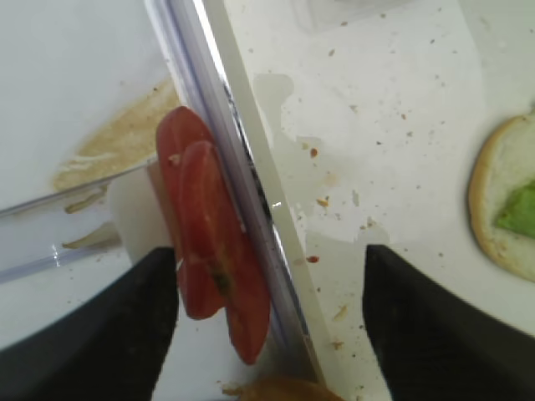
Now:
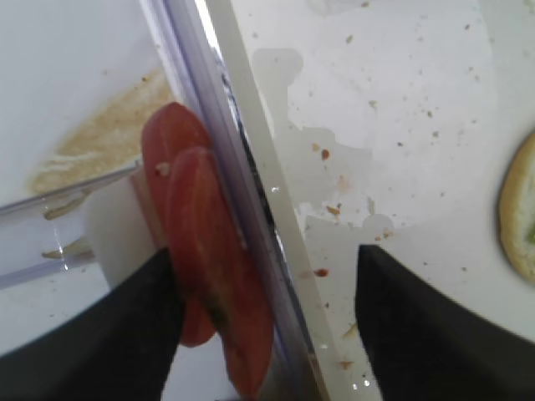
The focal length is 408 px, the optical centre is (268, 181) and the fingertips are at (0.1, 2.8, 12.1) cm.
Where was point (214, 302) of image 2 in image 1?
[219, 269]
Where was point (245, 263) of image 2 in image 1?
[244, 244]
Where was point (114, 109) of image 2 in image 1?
[128, 114]
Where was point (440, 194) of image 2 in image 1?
[416, 186]
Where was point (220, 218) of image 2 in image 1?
[223, 201]
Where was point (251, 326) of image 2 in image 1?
[250, 296]
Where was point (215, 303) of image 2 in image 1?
[219, 269]
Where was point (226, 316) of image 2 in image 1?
[229, 282]
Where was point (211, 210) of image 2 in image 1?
[216, 193]
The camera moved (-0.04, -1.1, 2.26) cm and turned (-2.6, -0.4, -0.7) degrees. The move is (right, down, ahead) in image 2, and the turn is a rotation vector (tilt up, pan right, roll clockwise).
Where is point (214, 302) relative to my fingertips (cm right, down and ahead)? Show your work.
In image 1: (219, 269)
Lens distortion: small
With the camera's turn undone = (219, 269) rotated by (2.6, 0.4, 0.7) degrees = (221, 249)
Parallax in y = 249 − 302 = -53 px
Pixels from centre = 249 − 181 = 68 px
Depth = (focal length × move down − pixels from centre × move ahead) / parallax = (408 × (-1.1) − 68 × 2.26) / (-53) = (-448.8 − 153.68) / (-53) = -602.48 / (-53) = 11.4 cm
Right of the camera = (x − centre x) × depth / focal length = (214 − 268) × 11.4 / 408 = -1.5 cm
Down from the camera = (y − centre y) × depth / focal length = (302 − 181) × 11.4 / 408 = 3.4 cm
From the fingertips = (right, down, depth) − fingertips = (-1.5, 3.4, 11.4) − (0.1, 2.8, 12.1) = (-1.6, 0.6, -0.7) cm
Is that point where the fingertips would close? yes
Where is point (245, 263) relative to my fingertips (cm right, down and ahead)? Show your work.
In image 1: (244, 244)
Lens distortion: small
With the camera's turn undone = (244, 244) rotated by (2.6, 0.4, 0.7) degrees = (246, 225)
Parallax in y = 225 − 263 = -38 px
Pixels from centre = 225 − 181 = 44 px
Depth = (focal length × move down − pixels from centre × move ahead) / parallax = (408 × (-1.1) − 44 × 2.26) / (-38) = (-448.8 − 99.44) / (-38) = -548.24 / (-38) = 14.4 cm
Right of the camera = (x − centre x) × depth / focal length = (245 − 268) × 14.4 / 408 = -0.8 cm
Down from the camera = (y − centre y) × depth / focal length = (263 − 181) × 14.4 / 408 = 2.9 cm
From the fingertips = (right, down, depth) − fingertips = (-0.8, 2.9, 14.4) − (0.1, 2.8, 12.1) = (-0.9, 0.1, 2.3) cm
Is that point where the fingertips would close? no
